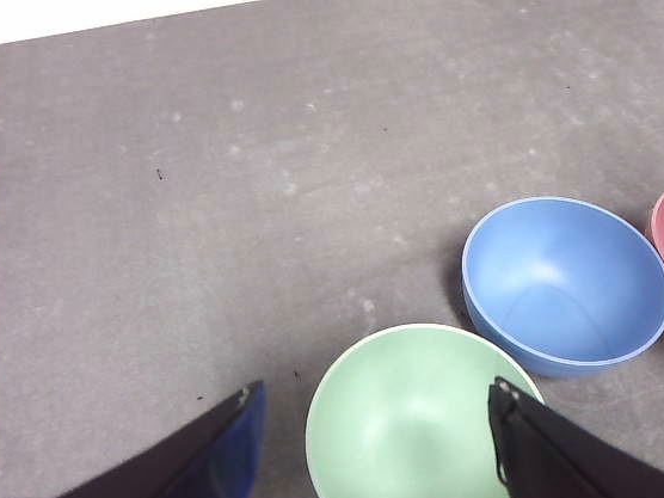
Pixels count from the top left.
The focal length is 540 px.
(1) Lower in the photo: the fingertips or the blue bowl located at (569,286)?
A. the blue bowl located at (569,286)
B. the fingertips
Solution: B
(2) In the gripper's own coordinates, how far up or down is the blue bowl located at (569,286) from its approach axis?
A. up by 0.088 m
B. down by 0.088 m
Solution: B
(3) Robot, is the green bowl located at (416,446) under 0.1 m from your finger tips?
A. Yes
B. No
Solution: B
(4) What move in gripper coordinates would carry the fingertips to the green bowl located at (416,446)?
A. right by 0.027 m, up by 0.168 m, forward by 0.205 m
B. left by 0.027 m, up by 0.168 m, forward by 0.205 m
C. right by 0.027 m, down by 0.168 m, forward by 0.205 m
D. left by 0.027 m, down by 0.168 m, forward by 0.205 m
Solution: C
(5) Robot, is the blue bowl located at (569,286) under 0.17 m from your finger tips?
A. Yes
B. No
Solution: B
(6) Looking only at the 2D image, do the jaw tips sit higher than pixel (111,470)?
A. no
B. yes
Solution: B
